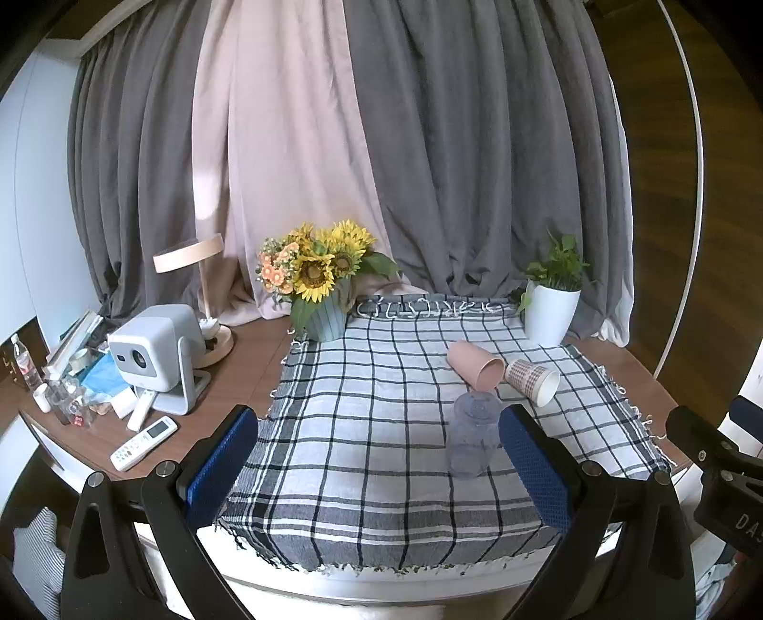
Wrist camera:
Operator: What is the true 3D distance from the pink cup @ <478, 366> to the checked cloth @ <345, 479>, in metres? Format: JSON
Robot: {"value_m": 0.297}
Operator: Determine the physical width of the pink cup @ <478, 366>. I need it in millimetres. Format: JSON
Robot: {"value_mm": 68}
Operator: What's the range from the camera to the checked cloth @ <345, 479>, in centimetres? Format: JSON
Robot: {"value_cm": 37.4}
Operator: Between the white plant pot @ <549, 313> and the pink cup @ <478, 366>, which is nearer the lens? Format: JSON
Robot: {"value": "pink cup"}
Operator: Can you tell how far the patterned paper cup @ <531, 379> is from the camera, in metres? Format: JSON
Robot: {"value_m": 0.472}
